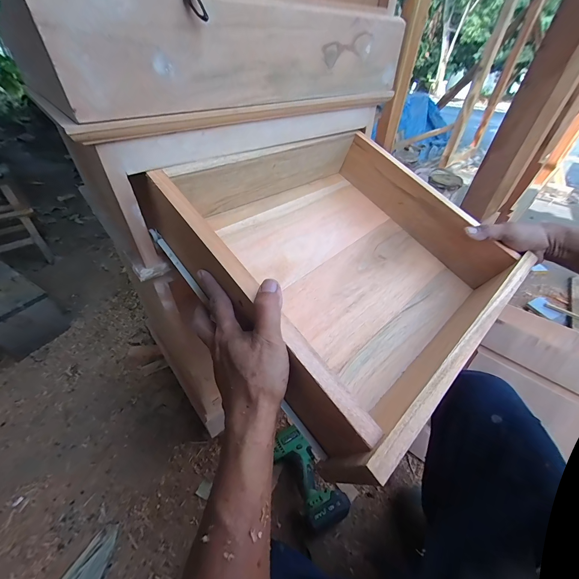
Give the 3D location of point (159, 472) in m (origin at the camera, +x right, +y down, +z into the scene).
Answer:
(-0.315, 0.441, 0.658)

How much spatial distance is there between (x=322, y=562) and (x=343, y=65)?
0.887 m

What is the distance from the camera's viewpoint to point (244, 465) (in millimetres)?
195

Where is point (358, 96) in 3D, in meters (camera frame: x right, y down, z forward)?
(0.109, -0.306, 0.432)

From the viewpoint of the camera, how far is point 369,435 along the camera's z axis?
210mm

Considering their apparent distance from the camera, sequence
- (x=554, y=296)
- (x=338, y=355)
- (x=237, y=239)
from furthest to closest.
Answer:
(x=554, y=296) → (x=237, y=239) → (x=338, y=355)

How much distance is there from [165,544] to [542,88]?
3.571 ft

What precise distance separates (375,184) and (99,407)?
92.3 cm

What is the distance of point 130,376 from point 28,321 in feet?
1.277

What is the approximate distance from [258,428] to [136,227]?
271mm

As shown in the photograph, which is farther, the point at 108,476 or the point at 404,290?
the point at 108,476

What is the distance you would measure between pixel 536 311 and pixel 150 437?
1445 millimetres

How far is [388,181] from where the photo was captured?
488mm

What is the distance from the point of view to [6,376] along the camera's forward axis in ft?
2.808

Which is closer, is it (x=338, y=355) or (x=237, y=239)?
(x=338, y=355)

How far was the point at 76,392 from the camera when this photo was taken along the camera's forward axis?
0.813m

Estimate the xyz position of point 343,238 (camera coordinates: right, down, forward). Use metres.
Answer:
(0.089, -0.085, 0.454)

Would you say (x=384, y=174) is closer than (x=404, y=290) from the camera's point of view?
No

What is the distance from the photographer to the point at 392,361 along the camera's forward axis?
34.6 centimetres

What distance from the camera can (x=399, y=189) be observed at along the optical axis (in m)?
0.478

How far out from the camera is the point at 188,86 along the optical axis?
281 millimetres

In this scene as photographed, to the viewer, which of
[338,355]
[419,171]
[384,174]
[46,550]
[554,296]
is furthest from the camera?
[419,171]

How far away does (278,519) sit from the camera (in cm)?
60.1
